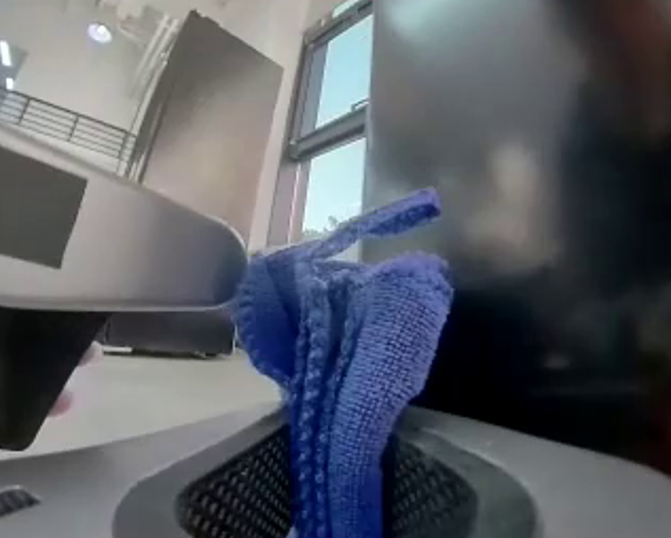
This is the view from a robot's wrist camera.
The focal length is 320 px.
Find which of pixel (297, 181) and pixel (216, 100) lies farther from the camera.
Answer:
Pixel (297, 181).
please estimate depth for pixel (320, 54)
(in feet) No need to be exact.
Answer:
6 feet.
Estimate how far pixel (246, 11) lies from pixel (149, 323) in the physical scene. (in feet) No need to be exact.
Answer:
9 feet.
